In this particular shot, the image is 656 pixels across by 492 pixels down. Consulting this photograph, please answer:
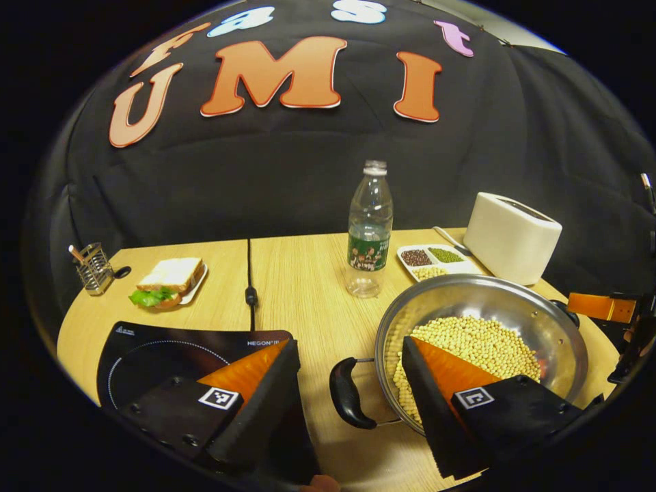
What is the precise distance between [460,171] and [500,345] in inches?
23.01

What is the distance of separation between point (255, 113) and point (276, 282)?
41.5cm

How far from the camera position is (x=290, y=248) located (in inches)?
19.45

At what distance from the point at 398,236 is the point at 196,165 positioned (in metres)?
0.560

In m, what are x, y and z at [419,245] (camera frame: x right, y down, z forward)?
(0.209, -0.001, 0.466)

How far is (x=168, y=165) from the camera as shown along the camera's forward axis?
41.5 cm

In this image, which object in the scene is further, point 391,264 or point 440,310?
point 391,264

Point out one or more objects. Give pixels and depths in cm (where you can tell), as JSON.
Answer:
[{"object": "sandwich plate", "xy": [169, 280], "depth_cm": 29.5}, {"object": "black induction cooktop", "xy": [169, 352]}, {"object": "white toaster", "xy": [510, 235], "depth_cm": 31.1}, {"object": "water bottle", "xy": [370, 228]}, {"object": "black cable", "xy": [249, 273]}, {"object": "steel pot", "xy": [476, 296], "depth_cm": 25.5}]

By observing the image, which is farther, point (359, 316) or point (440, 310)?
point (359, 316)

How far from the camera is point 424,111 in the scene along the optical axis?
1.404ft

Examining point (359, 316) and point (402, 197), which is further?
point (402, 197)

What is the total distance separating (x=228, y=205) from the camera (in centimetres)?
51.3

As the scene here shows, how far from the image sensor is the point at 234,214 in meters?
0.533

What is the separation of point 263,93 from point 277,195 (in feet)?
0.966

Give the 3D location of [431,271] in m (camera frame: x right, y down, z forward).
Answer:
(0.187, 0.053, 0.362)

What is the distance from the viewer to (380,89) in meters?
0.386

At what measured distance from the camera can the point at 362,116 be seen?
0.435 metres

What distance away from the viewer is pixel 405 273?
0.400m
